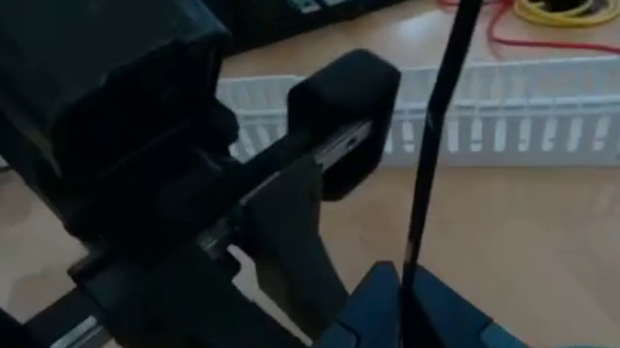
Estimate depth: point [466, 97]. 0.310 metres
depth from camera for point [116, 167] 0.141 metres
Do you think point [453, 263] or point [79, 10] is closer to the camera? point [79, 10]
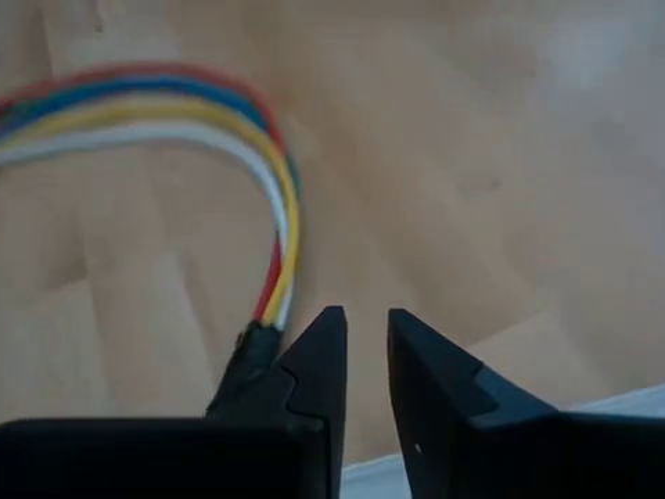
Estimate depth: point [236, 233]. 0.221 metres
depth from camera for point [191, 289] 0.209 metres
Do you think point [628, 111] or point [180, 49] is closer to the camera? point [628, 111]
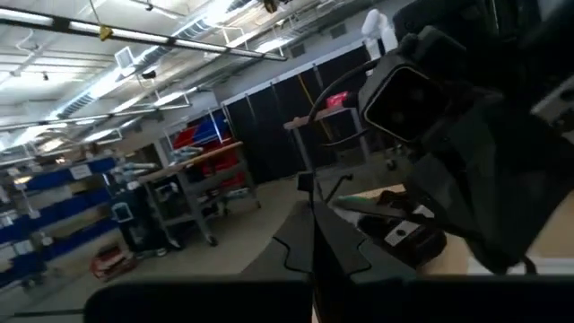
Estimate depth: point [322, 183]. 3.553 metres
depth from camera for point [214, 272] 2.449 metres
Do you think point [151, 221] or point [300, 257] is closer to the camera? point [300, 257]
